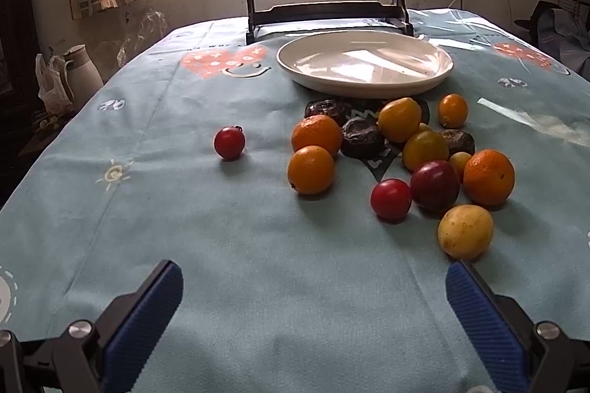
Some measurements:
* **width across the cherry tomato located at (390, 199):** 30 mm
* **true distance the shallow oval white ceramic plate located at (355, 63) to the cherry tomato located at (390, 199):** 319 mm
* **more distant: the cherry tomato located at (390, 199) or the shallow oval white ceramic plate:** the shallow oval white ceramic plate
